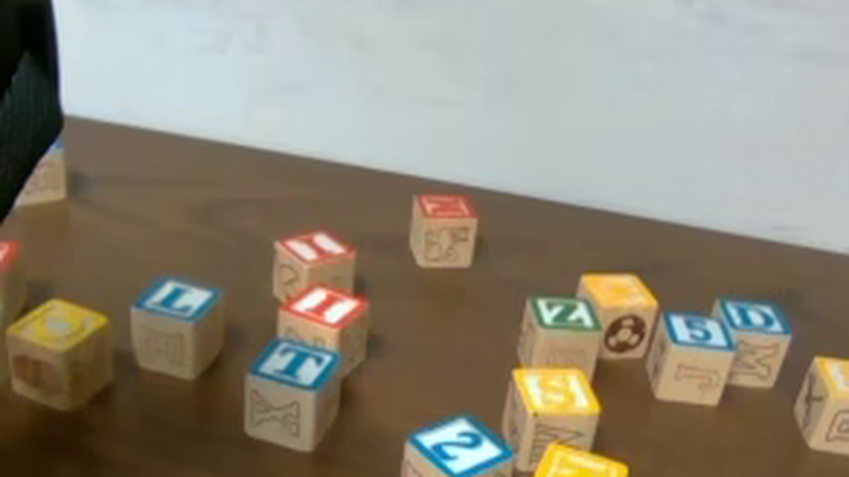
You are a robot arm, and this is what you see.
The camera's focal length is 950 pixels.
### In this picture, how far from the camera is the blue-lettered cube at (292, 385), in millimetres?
about 360mm

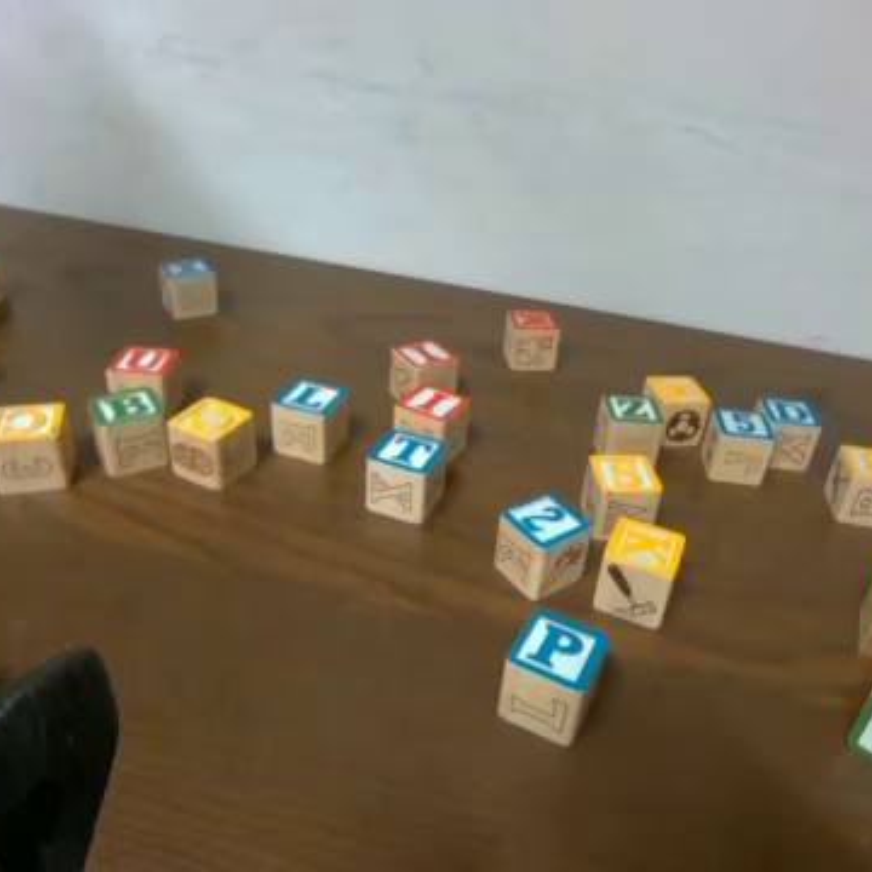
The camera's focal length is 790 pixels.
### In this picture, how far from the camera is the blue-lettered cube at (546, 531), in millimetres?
about 333mm

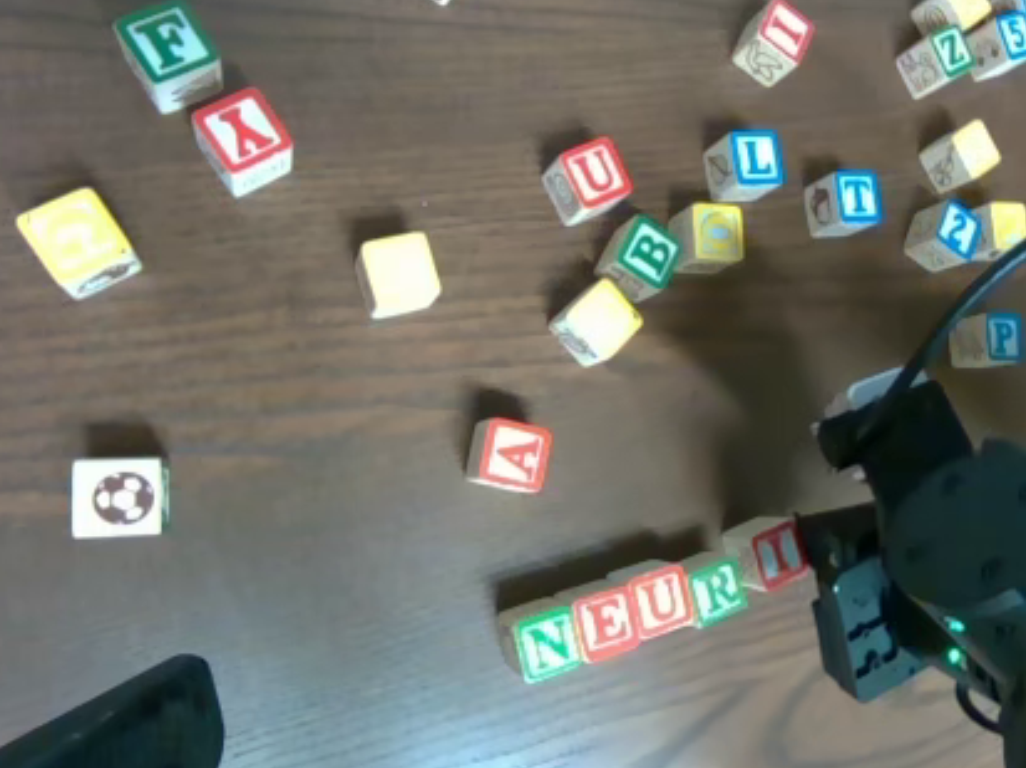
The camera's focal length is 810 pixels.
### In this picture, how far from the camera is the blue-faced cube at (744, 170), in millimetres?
about 436mm

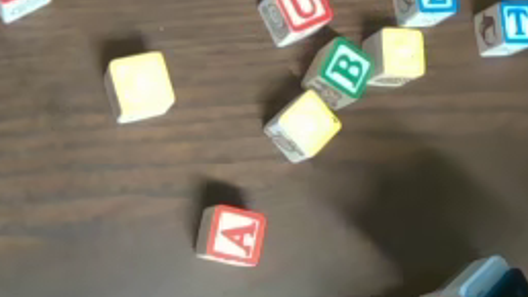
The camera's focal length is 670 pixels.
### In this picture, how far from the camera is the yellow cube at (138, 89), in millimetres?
about 365mm

